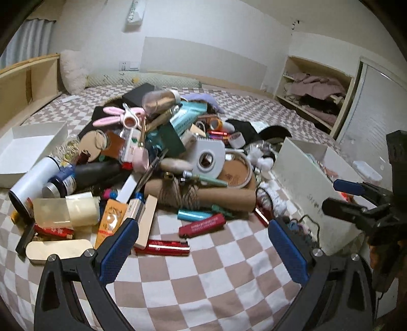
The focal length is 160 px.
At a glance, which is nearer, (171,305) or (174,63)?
(171,305)

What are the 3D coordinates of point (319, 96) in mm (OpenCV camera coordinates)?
(989, -656, 911)

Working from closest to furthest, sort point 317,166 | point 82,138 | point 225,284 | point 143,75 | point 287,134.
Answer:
1. point 225,284
2. point 82,138
3. point 317,166
4. point 287,134
5. point 143,75

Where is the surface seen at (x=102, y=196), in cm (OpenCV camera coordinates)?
(-17.0, 3.6, 22.6)

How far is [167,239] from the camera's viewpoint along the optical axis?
0.713 feet

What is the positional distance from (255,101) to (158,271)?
130.5cm

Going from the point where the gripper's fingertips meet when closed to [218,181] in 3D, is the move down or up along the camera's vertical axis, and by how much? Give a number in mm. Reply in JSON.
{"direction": "up", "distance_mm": 25}

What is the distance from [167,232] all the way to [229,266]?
10.8 cm

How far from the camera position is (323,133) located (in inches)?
36.20

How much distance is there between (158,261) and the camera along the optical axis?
0.185 metres

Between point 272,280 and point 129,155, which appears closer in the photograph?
point 272,280

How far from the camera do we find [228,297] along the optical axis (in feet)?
0.514

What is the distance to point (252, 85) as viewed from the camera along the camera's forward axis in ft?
4.210

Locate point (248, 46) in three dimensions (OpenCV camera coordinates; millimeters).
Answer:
(408, -1134, 986)

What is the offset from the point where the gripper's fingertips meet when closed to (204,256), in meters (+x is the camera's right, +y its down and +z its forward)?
(0.003, 0.082, 0.074)

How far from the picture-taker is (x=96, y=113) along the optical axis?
0.347 meters

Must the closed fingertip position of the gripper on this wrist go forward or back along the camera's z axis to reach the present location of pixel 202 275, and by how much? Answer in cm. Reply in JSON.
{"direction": "forward", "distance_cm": 4.9}

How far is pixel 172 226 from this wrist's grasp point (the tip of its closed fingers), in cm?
12.7

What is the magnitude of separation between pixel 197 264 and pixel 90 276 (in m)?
0.172

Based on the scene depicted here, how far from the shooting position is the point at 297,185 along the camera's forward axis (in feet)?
1.068

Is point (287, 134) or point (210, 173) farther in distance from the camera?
point (287, 134)

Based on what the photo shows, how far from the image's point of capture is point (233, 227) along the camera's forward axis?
256 mm

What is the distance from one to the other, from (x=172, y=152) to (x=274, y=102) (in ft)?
4.666

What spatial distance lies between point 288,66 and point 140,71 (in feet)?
4.675

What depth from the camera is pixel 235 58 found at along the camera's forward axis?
1.058 m

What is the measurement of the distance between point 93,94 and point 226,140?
819 mm

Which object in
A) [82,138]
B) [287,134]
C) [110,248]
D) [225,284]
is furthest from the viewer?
[287,134]
